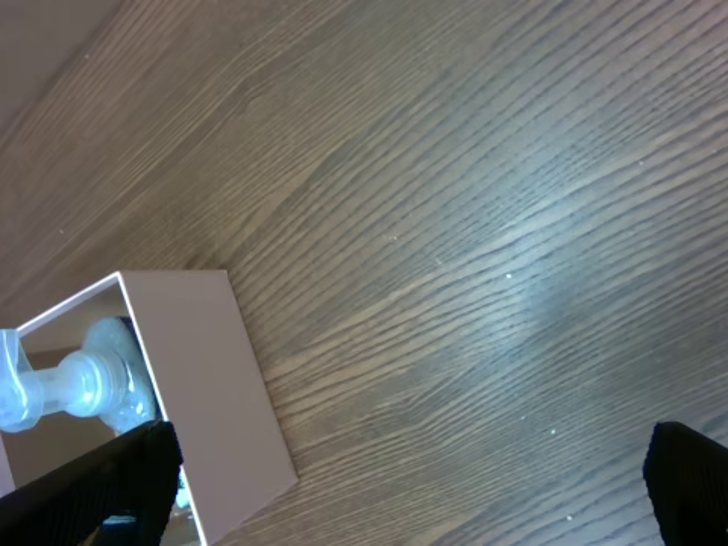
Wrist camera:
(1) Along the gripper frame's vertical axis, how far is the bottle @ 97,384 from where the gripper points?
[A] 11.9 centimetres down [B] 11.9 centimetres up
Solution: A
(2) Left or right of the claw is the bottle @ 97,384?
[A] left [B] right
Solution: A
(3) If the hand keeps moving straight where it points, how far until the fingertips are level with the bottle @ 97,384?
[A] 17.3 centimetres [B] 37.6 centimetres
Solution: A
